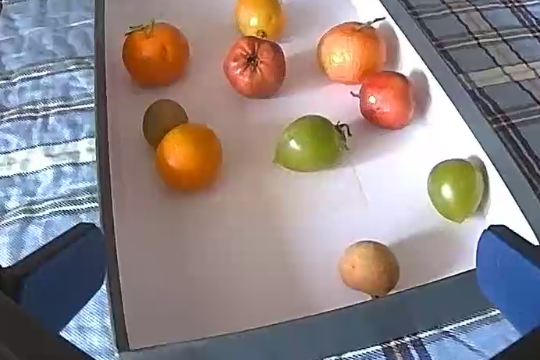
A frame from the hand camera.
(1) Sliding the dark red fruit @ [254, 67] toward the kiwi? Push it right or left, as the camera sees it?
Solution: Left
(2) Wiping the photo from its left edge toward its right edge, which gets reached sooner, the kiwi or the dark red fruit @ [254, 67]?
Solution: The kiwi
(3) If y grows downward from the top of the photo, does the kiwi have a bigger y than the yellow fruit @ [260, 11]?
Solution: Yes
